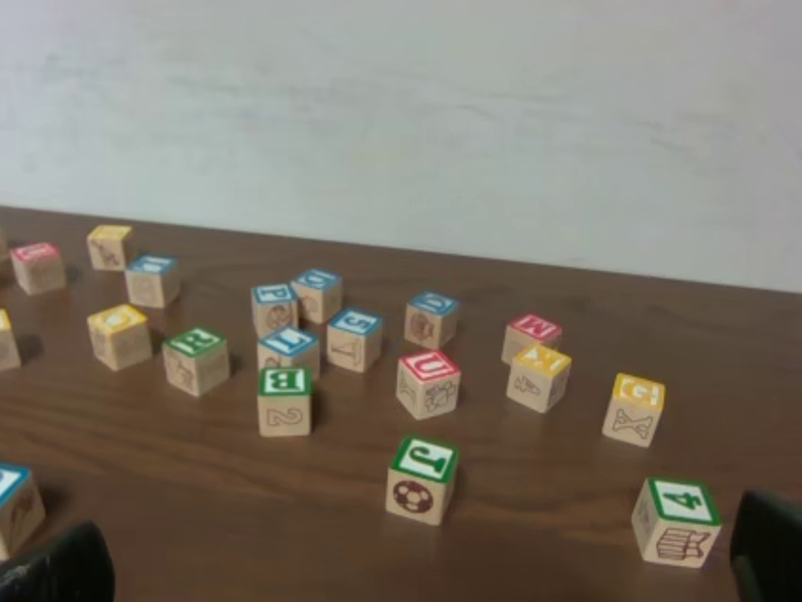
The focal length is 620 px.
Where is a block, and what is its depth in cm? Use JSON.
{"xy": [676, 517], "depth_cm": 29.4}
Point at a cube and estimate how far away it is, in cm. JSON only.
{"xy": [422, 470], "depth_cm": 31.1}
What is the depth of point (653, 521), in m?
0.302
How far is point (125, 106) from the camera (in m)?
0.590
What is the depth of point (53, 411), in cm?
37.5
